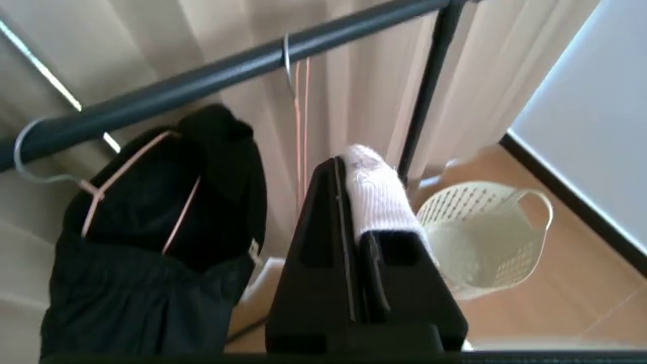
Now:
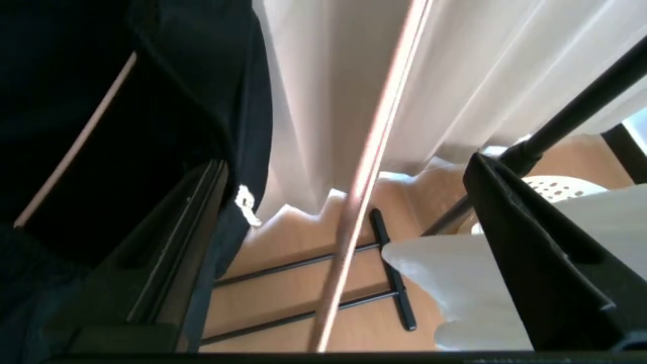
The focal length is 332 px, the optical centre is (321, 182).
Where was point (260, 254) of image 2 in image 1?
[256, 306]
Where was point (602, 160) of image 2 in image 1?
[505, 163]
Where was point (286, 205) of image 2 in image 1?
[269, 259]
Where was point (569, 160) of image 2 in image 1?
[483, 168]
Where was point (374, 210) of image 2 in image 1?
hidden
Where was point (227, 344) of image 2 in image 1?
out of view
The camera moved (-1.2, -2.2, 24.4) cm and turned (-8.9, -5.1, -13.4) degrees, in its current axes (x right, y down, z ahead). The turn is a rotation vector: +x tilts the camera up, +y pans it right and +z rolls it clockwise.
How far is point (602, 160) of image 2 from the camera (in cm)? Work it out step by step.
Same point in image 1: (505, 163)
Lens distortion: small
Without the rotation = (505, 163) rotated by (8.9, 5.1, 13.4) degrees = (553, 159)
Shift in x = 553 − 602 = -49 px
Pixels from centre = 553 − 321 = 232 px
Depth = (focal length × move right − pixels from centre × move ahead) / shift = (332 × (-1.2) − 232 × 24.4) / (-49) = (-398.4 − 5660.8) / (-49) = -6059.2 / (-49) = 123.7 cm
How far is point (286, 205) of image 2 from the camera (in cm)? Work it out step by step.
Same point in image 1: (269, 259)
Lens distortion: small
Without the rotation = (269, 259) rotated by (8.9, 5.1, 13.4) degrees = (290, 196)
Shift in y = 196 − 205 = -9 px, too small to triangulate
Depth by eye ≈ 119.9 cm
